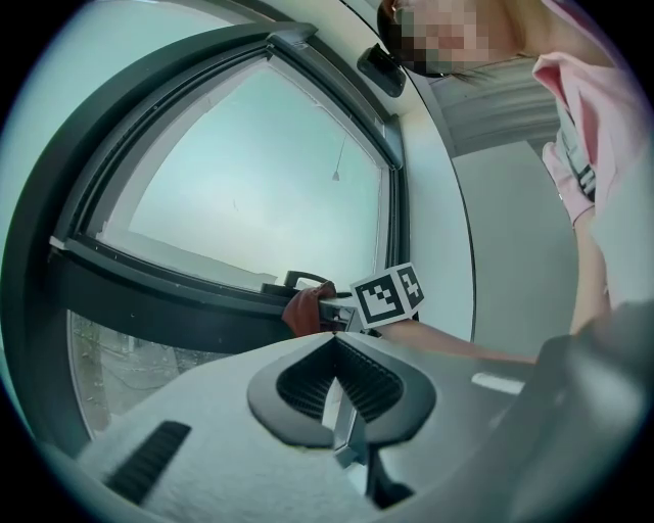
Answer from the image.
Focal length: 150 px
**Question:** Give me the range from the camera to the point at x=200, y=202. (in centimeters)
**Answer:** Estimated at 23.7 centimeters.

**Question:** Measure the straight-line distance from the point at x=385, y=208 to the point at x=200, y=202. (in centimeters)
**Answer:** Somewhere around 69.1 centimeters.

**Question:** Depth of the point at x=380, y=138 minus depth of the point at x=454, y=302 (centimeters)?
**Answer:** About 10.5 centimeters.

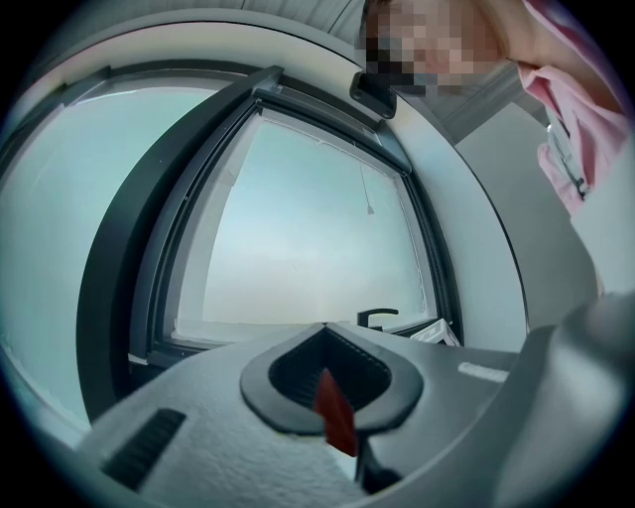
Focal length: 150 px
**Question:** Give me the range from the camera to the point at x=204, y=317. (in centimeters)
**Answer:** Estimated at 22.4 centimeters.

**Question:** Measure the straight-line distance from the point at x=272, y=202 to the point at x=204, y=317. (in centimeters)
**Answer:** Somewhere around 30.1 centimeters.

**Question:** Depth of the point at x=315, y=220 minus depth of the point at x=189, y=196 (centimeters)?
**Answer:** About 19.6 centimeters.

